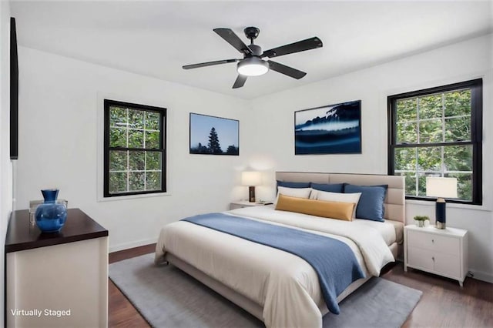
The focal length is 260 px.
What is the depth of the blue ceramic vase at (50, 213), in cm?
151.6
